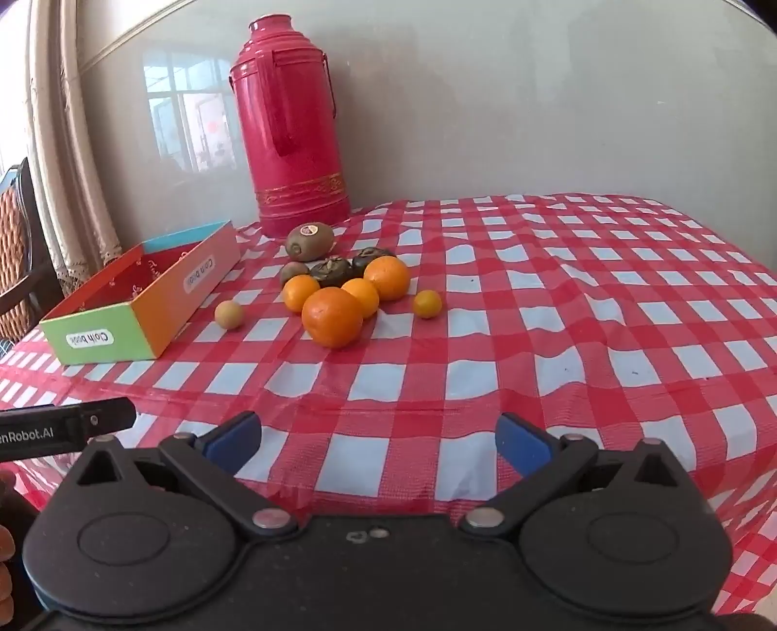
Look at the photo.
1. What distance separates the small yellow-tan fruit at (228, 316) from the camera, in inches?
11.2 inches
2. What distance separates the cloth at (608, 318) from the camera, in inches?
8.6 inches
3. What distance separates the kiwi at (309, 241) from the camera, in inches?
15.3 inches
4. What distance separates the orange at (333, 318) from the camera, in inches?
9.1 inches
